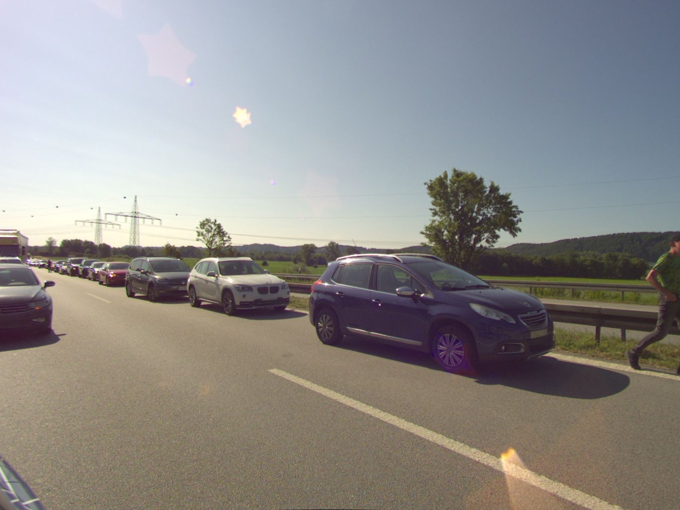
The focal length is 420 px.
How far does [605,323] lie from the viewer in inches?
260

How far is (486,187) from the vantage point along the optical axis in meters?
29.9

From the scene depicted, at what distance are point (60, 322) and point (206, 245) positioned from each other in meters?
60.7

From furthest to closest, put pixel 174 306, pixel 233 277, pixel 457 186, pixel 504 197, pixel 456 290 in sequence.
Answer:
pixel 457 186
pixel 504 197
pixel 174 306
pixel 233 277
pixel 456 290

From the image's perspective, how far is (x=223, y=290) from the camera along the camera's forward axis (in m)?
11.5

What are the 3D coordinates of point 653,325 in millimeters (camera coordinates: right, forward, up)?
(4051, 5547, -887)

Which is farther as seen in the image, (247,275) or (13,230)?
(13,230)

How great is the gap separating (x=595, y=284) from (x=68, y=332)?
776 inches

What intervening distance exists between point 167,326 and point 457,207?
28.1 metres

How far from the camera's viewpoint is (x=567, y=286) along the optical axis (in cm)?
1977

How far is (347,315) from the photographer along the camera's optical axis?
695 centimetres

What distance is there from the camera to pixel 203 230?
6938 cm

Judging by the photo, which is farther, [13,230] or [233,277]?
[13,230]

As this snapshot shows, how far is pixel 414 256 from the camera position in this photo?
6807mm

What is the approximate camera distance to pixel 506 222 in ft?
91.3

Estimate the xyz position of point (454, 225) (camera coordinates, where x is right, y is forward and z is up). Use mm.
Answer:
(7930, 29532, 2025)

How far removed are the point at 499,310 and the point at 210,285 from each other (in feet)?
29.5

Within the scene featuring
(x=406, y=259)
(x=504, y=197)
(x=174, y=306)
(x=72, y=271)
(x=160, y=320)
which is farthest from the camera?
(x=72, y=271)

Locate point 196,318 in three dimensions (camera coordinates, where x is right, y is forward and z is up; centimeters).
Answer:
(-363, 1071, -157)

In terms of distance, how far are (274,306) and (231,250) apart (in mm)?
60322

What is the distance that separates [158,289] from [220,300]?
474cm

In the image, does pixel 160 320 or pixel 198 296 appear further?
pixel 198 296

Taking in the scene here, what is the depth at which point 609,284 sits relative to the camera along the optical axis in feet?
60.6
